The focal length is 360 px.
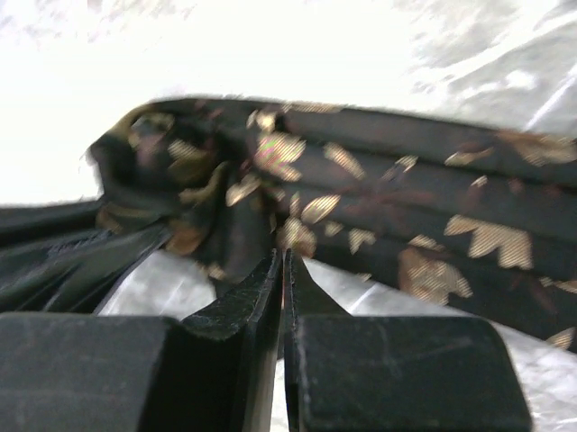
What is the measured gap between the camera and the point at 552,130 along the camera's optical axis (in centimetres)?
11.9

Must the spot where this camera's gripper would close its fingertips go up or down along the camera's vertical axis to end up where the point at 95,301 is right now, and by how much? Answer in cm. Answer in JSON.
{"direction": "down", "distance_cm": 1.8}

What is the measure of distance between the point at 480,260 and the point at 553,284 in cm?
2.6

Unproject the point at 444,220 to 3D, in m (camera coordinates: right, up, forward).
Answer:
(0.053, -0.002, 0.127)

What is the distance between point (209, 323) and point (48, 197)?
0.673 feet

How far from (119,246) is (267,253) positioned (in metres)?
0.06

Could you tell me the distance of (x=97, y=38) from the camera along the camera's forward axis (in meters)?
0.18

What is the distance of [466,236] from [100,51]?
0.19 m

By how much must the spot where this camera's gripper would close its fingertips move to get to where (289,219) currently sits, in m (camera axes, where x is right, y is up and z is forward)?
(0.003, 0.016, 0.003)

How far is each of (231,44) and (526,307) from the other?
6.21 inches

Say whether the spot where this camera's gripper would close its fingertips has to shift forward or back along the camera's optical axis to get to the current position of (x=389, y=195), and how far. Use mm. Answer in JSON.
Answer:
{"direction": "back", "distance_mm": 20}

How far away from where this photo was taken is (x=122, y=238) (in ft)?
0.45

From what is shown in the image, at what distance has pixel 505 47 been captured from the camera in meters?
0.12

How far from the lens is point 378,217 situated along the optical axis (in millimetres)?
135

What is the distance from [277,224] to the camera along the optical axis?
15.7cm

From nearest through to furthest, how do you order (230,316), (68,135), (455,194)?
(230,316), (455,194), (68,135)

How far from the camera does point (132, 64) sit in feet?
0.57

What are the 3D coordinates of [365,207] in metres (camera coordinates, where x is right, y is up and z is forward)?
(0.027, 0.003, 0.135)

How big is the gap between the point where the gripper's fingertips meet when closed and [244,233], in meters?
0.02

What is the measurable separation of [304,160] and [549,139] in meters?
0.08

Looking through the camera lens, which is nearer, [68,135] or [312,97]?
[312,97]

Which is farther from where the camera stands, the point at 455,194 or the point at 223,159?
the point at 223,159

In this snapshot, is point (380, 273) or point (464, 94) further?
point (380, 273)

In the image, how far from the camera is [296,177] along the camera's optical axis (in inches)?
5.48

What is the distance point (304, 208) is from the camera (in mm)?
145

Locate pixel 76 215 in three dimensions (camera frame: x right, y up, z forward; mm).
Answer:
(-81, -1, 131)

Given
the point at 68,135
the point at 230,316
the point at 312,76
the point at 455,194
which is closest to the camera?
the point at 230,316
